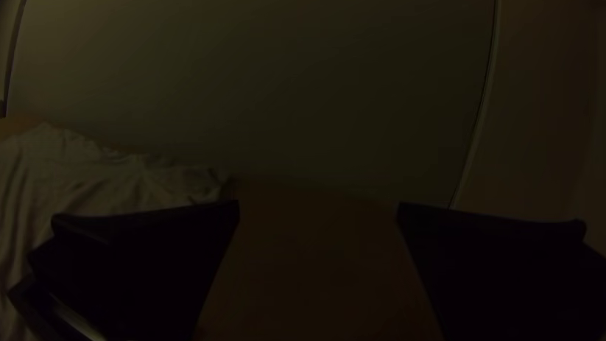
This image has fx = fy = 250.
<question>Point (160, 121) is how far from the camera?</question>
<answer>About 21.4 in.</answer>
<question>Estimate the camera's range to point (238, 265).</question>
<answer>About 11.2 in.</answer>
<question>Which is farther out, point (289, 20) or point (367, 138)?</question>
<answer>Point (367, 138).</answer>
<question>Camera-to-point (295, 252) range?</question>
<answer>About 13.3 in.</answer>
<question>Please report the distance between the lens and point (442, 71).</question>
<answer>About 21.7 in.</answer>
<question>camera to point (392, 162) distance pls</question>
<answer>About 24.4 in.</answer>
